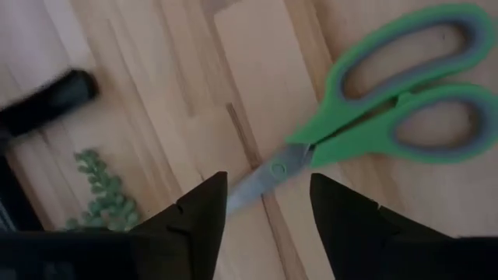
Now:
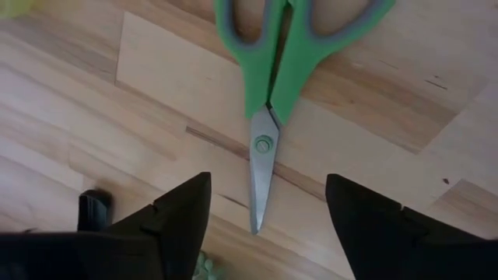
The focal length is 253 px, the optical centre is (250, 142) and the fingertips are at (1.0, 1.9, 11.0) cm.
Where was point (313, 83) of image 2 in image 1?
[355, 161]
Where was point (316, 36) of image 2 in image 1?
[391, 136]
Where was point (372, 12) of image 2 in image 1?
[438, 154]
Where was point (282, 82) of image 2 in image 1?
[335, 142]
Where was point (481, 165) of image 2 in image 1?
out of view
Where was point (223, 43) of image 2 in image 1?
[328, 79]
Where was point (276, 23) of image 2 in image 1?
[376, 103]
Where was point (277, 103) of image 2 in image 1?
[319, 152]
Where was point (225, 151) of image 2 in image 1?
[241, 147]
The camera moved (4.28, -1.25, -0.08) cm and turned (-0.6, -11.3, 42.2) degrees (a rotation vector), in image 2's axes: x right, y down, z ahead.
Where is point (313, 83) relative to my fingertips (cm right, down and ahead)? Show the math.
Match in image 1: (355, 161)
Lens distortion: small
Without the rotation = (355, 161) rotated by (0.6, 11.3, -42.2) degrees = (397, 58)
Parallax in x = 397 - 313 = 84 px
Pixels from centre = 397 - 250 = 147 px
Depth = (focal length · move right - pixels from centre · move ahead) / parallax = (253 · 4.28 - 147 · (-0.08)) / 84 = (1082.84 - (-11.76)) / 84 = 1094.6 / 84 = 13.0 cm
Right of the camera = (x - centre x) · depth / focal length = (313 - 250) · 13.0 / 253 = 3.2 cm
Down from the camera = (y - centre y) · depth / focal length = (83 - 142) · 13.0 / 253 = -3.0 cm
Offset = (right, down, depth) - fingertips = (3.2, -3.0, 13.0) - (1.0, 1.9, 11.0) = (2.2, -4.9, 2.0) cm
Between the fingers? no
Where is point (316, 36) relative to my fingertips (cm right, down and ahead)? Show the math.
Match in image 1: (391, 136)
Lens distortion: small
Without the rotation = (391, 136) rotated by (0.6, 11.3, -42.2) degrees = (411, 8)
Parallax in x = 411 - 316 = 95 px
Pixels from centre = 411 - 250 = 161 px
Depth = (focal length · move right - pixels from centre · move ahead) / parallax = (253 · 4.28 - 161 · (-0.08)) / 95 = (1082.84 - (-12.88)) / 95 = 1095.72 / 95 = 11.5 cm
Right of the camera = (x - centre x) · depth / focal length = (316 - 250) · 11.5 / 253 = 3.0 cm
Down from the camera = (y - centre y) · depth / focal length = (36 - 142) · 11.5 / 253 = -4.8 cm
Offset = (right, down, depth) - fingertips = (3.0, -4.8, 11.5) - (1.0, 1.9, 11.0) = (2.0, -6.7, 0.5) cm
Between the fingers? no
